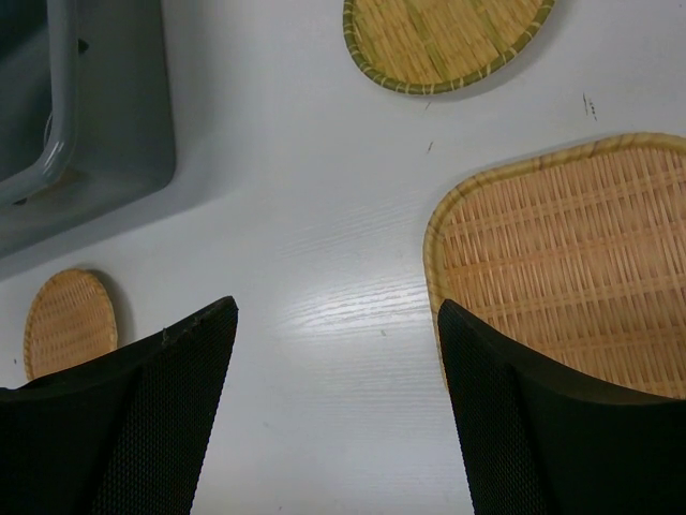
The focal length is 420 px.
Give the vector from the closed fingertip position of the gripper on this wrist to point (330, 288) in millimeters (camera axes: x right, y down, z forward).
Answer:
(-14, 11, 227)

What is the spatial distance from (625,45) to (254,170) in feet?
1.071

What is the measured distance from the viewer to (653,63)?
285 millimetres

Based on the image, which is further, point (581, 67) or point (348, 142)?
point (348, 142)

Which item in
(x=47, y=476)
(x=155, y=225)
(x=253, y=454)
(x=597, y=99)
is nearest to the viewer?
(x=47, y=476)

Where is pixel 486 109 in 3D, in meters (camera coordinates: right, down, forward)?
(0.106, -0.114, 0.331)

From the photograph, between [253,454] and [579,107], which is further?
[253,454]

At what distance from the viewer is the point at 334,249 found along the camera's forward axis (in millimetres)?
378

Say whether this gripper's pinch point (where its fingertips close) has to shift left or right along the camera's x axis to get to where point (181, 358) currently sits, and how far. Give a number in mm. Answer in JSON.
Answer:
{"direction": "left", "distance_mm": 36}

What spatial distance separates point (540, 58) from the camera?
31.7 centimetres

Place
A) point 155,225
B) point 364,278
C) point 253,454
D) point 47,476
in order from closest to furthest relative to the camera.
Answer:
point 47,476 → point 364,278 → point 253,454 → point 155,225

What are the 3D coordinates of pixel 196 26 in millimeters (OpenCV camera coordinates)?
(-180, -263, 480)

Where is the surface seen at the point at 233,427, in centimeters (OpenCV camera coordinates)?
(-11.7, 16.9, 40.8)

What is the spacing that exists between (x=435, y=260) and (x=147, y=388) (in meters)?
0.254

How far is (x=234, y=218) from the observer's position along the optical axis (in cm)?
43.1

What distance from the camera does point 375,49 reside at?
0.360m

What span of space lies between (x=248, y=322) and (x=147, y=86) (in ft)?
0.905

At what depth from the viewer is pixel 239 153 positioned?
436mm

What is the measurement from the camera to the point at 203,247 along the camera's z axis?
0.445 metres

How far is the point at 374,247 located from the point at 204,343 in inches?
9.92

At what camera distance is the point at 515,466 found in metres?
0.080

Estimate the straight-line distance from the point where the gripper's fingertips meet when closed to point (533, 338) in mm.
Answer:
198

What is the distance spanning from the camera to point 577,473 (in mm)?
61

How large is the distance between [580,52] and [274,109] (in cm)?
27.1

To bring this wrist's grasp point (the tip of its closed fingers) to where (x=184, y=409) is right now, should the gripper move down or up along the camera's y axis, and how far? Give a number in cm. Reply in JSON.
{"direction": "down", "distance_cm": 2.0}

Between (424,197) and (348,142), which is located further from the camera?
(348,142)

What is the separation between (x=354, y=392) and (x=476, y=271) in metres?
0.145
